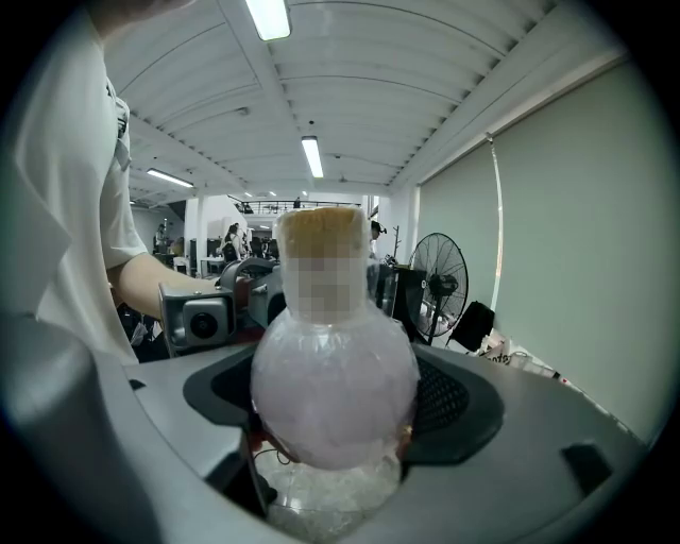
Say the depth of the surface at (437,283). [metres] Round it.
roughly 1.14 m
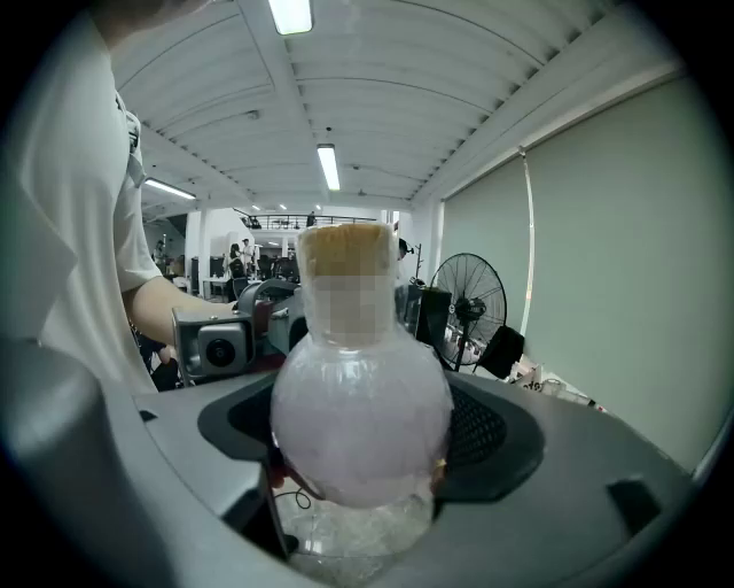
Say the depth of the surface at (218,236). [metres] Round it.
roughly 4.20 m
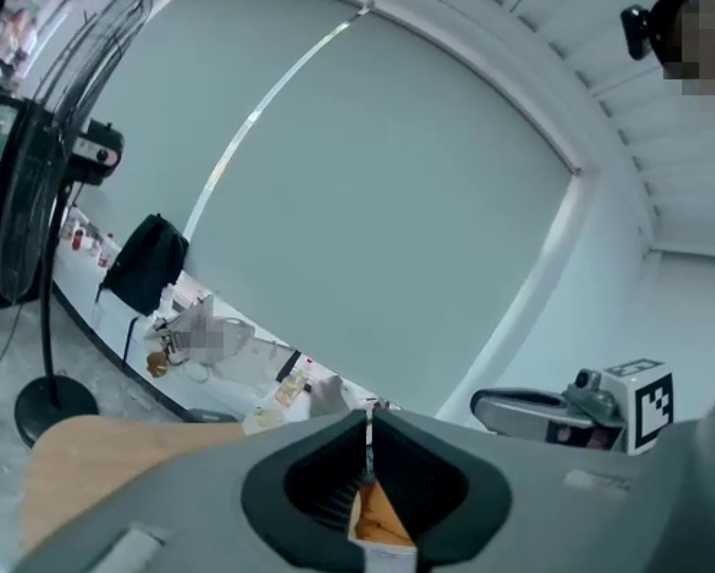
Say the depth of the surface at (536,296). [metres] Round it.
roughly 0.99 m
